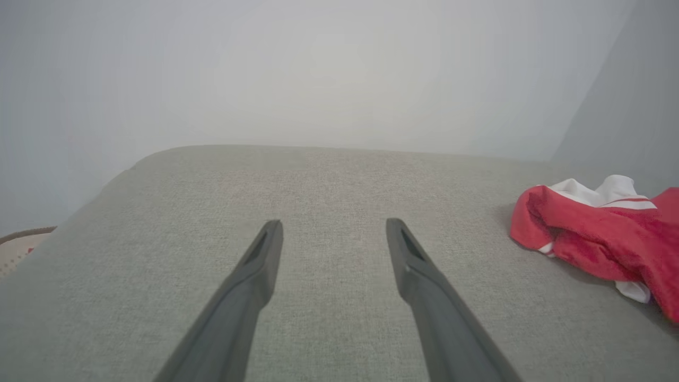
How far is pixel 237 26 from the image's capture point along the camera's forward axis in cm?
50.3

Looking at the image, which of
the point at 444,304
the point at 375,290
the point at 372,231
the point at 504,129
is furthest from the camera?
the point at 504,129

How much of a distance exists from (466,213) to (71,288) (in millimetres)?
399

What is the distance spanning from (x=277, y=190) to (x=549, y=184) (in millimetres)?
379

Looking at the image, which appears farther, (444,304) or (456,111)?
(456,111)

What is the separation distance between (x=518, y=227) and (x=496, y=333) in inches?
4.75

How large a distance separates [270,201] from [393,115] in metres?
0.423

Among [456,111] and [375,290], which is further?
[456,111]

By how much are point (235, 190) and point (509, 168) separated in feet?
1.323

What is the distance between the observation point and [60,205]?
0.686m

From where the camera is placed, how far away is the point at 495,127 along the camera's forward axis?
67.0 cm

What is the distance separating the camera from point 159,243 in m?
0.258

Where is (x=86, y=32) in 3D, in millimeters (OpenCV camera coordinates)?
(-492, -298, 480)

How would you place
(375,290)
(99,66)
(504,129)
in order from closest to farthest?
(375,290), (99,66), (504,129)

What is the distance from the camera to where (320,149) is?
0.435 metres

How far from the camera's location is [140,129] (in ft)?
1.977

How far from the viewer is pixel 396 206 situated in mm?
308

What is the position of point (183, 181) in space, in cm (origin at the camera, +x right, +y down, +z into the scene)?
(-21.1, -0.3, 35.3)

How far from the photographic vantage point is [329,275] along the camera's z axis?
0.760 ft

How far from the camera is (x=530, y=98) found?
2.087 feet

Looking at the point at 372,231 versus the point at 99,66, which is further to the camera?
the point at 99,66

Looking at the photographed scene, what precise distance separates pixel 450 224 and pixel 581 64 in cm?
65.6

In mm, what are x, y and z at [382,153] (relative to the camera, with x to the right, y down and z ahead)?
(74, -50, 430)
